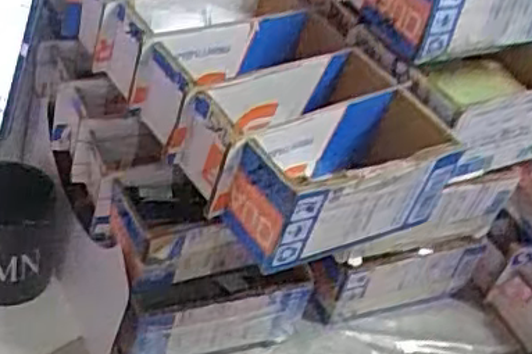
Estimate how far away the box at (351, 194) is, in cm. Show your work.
Edge pixels: (225, 220), (454, 137)
Physical size: about 17.1 cm
Size in pixels = sqrt((454 - 225)^2 + (220 - 137)^2) = 244 px
Focal length: about 810 px
Distance = focal length * physical size / size in pixels = 810 * 17.1 / 244 = 56.8 cm
